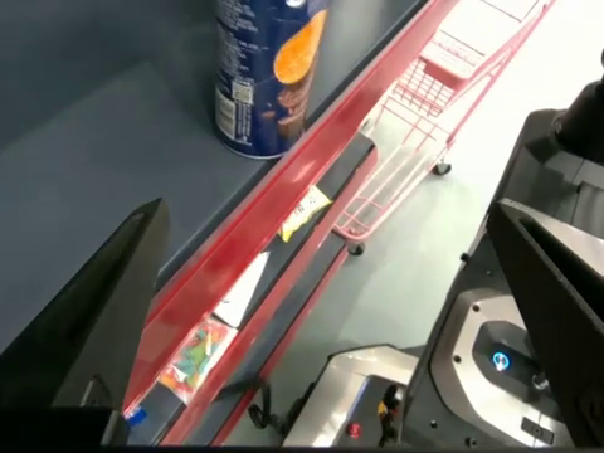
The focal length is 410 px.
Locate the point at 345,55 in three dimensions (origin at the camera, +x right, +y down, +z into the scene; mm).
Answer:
(38, -151, 368)

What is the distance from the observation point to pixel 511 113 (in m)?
1.917

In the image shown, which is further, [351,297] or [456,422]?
[351,297]

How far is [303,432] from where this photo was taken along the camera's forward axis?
871 millimetres

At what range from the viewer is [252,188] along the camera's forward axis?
11.11 inches

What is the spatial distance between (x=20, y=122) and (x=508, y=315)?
17.41 inches

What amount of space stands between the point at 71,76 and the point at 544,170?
0.522m

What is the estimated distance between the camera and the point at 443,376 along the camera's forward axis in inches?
14.60

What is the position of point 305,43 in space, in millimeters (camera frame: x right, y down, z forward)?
(2, -104, 236)

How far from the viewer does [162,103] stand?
0.307 meters

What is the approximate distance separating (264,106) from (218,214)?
7.5cm

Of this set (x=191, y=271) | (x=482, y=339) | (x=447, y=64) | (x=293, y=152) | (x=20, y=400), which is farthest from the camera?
(x=447, y=64)

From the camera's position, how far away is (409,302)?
1.340 meters

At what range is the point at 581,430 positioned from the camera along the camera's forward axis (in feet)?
0.284

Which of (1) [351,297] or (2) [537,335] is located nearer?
(2) [537,335]

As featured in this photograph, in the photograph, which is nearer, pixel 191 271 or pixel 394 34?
pixel 191 271

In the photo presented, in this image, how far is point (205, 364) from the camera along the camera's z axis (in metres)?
0.594

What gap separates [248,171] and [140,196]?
2.87 inches

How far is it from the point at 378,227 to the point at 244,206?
3.950ft

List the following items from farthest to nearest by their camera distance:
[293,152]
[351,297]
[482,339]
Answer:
[351,297], [482,339], [293,152]

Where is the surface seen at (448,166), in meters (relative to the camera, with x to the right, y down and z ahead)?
(0.584, -0.237, 1.660)

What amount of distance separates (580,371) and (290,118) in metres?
0.229

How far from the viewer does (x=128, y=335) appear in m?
0.096
